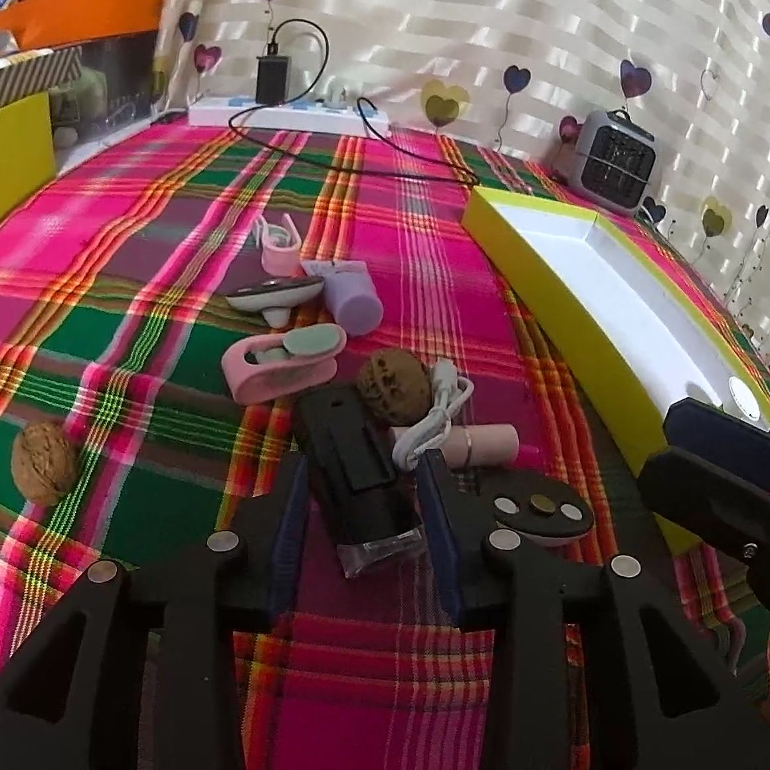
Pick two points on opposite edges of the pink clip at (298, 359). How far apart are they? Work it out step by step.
Real size ≈ 4.8 cm
Opposite edges: (225, 377), (344, 348)
Size in the image = √((344 - 225)² + (377 - 348)²) = 122 px
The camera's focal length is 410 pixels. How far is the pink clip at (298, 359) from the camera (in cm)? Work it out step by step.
Distance = focal length · real size / size in the image = 410 · 4.8 / 122 = 16.1 cm
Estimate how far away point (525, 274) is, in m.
0.236
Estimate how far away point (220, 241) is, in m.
0.238
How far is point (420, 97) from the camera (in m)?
0.492
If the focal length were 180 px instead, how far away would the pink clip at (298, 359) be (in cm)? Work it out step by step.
Distance = focal length · real size / size in the image = 180 · 4.8 / 122 = 7.1 cm
